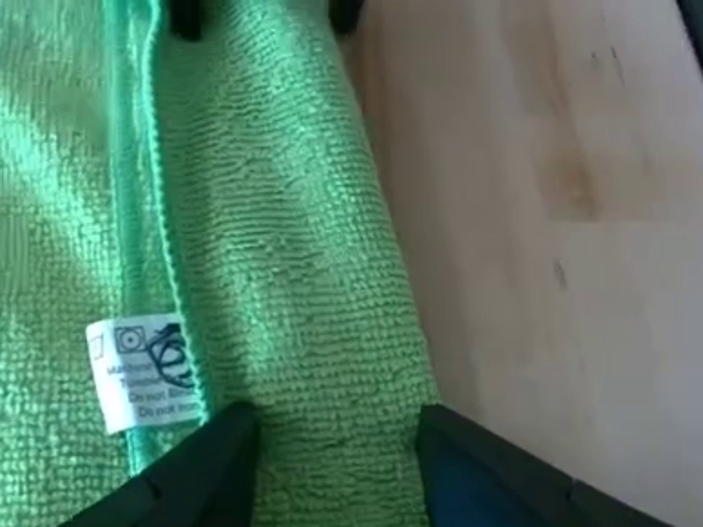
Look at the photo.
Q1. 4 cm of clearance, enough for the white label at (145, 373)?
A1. yes

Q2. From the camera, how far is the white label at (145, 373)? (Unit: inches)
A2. 4

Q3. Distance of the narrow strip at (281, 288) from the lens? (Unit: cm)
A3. 11

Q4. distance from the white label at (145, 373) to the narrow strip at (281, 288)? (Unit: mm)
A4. 30

